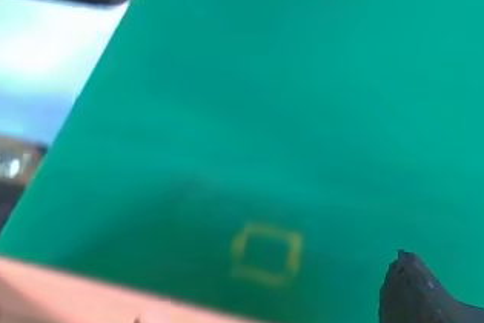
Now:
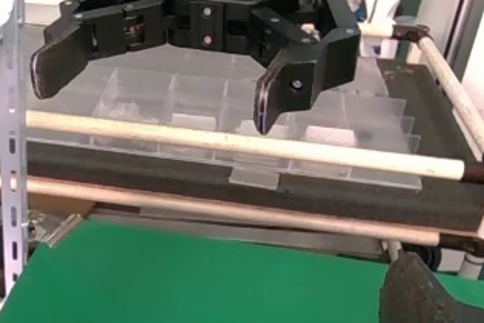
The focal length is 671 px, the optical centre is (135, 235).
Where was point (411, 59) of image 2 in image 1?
out of view
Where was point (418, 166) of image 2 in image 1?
out of view
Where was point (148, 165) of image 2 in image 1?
out of view
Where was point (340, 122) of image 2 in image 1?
out of view
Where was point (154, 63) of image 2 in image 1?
out of view
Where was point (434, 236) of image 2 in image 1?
out of view
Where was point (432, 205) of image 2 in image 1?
out of view
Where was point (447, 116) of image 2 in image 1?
out of view
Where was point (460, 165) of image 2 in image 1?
out of view
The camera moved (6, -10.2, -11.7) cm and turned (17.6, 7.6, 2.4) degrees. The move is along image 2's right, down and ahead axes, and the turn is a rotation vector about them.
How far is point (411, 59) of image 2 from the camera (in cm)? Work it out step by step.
In image 1: out of view, so can't triangulate
Depth ≈ 138.9 cm
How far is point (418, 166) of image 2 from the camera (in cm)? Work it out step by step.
In image 1: out of view, so can't triangulate
Depth ≈ 87.6 cm
